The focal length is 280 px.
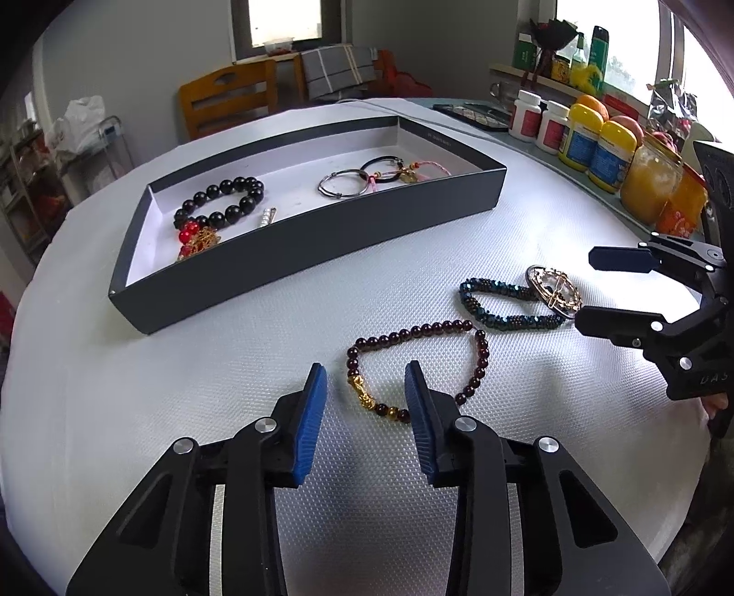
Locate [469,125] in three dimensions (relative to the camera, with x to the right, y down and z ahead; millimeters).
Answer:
(181, -314, 403)

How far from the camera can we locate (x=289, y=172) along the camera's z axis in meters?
0.26

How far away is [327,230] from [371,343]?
0.229ft

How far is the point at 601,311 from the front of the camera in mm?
111

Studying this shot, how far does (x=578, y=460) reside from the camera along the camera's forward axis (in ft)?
0.31

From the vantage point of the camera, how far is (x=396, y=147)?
30.4 cm

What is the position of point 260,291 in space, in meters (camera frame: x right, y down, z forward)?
(-0.065, -0.007, 0.164)

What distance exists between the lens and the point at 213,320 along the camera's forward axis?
15.1 cm

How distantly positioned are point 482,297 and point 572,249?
0.12 m

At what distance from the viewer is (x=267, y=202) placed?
22.4 cm

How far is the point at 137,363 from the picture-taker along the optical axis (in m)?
0.13

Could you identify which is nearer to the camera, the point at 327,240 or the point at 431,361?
the point at 431,361

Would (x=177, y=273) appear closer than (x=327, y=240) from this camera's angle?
Yes

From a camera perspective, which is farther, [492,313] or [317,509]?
[492,313]

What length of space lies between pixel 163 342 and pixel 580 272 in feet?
0.98

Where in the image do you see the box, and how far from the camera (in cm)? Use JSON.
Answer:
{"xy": [321, 239], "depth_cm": 16.3}

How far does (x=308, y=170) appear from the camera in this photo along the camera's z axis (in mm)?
263

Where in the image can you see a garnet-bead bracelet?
(416, 332)

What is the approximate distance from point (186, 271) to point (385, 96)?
1.21 metres
